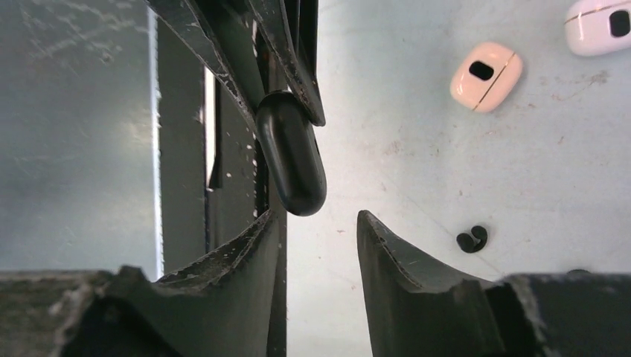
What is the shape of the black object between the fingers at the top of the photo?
Elongated with rounded edges
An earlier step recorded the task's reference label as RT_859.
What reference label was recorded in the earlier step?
The recorded reference label was RT_859.
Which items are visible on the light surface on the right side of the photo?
Peach case, pale pink case, small black pieces
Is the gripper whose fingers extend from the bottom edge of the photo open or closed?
The gripper at the bottom edge is open.
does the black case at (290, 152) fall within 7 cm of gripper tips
yes
